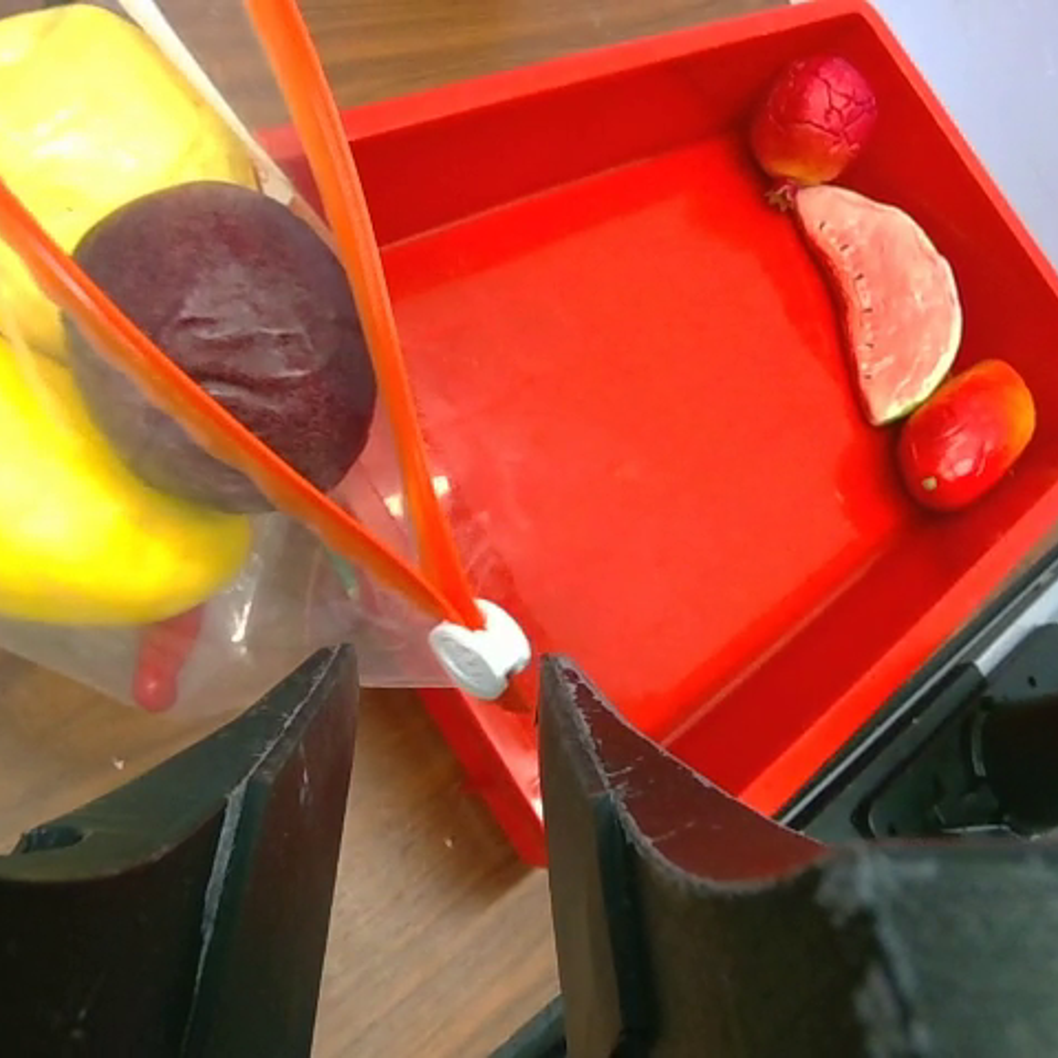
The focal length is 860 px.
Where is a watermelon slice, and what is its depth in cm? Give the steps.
Position in the image: (898, 287)
Opposite edges: (842, 306), (951, 269)
Size in pixels = √((951 − 842)² + (306 − 269)²) = 115 px
Real size ≈ 6.2 cm
Distance from the camera = focal length × real size ÷ size in pixels = 860 × 6.2 ÷ 115 = 46.4 cm
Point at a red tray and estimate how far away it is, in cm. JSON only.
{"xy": [682, 505], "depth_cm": 41.0}
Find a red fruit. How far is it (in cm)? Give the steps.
Position in the image: (970, 430)
Opposite edges: (930, 398), (1004, 473)
Size in pixels = √((1004 − 930)² + (473 − 398)²) = 105 px
Real size ≈ 5.4 cm
Distance from the camera = focal length × real size ÷ size in pixels = 860 × 5.4 ÷ 105 = 44.2 cm
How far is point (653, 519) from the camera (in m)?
0.401
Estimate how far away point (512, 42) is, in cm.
46.8
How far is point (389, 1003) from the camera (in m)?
0.295
